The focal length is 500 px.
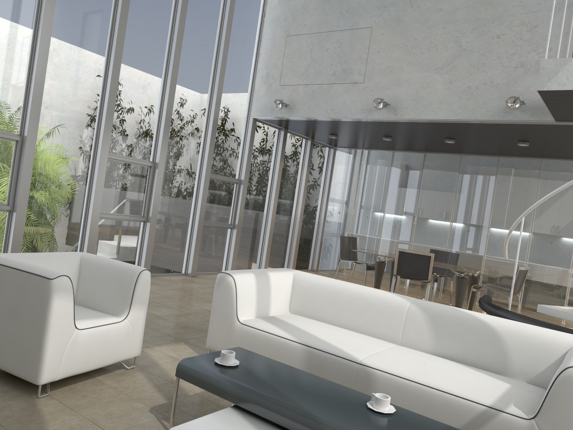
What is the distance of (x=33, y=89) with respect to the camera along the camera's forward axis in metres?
5.40

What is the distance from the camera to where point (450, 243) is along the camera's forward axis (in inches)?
357

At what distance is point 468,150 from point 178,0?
5250 millimetres

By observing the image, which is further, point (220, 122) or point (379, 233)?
point (379, 233)

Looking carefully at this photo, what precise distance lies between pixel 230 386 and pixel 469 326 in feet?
6.08

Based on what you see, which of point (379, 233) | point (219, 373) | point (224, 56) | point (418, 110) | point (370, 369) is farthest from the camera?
point (379, 233)

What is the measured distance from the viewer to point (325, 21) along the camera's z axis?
7.65 m

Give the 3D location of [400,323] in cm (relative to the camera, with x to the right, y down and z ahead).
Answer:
(85, 80, 368)

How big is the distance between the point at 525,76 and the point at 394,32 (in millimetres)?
1915

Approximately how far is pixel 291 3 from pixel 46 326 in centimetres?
684

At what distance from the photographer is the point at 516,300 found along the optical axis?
8.36 meters

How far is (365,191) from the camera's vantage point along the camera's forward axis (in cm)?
1009

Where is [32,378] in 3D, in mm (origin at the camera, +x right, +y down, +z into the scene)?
(-1414, 910, 2758)

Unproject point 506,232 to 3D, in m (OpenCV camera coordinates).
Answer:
(3.77, 0.30, 8.49)

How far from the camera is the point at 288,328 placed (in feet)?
11.9

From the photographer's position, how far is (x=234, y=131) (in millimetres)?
8207

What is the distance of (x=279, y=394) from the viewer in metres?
2.31

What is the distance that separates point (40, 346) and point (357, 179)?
8.10 metres

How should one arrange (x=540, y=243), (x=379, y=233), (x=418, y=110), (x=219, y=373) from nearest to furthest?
(x=219, y=373)
(x=418, y=110)
(x=540, y=243)
(x=379, y=233)

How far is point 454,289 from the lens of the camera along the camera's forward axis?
29.3ft

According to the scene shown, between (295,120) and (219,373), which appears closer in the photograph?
(219,373)

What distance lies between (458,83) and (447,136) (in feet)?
4.36
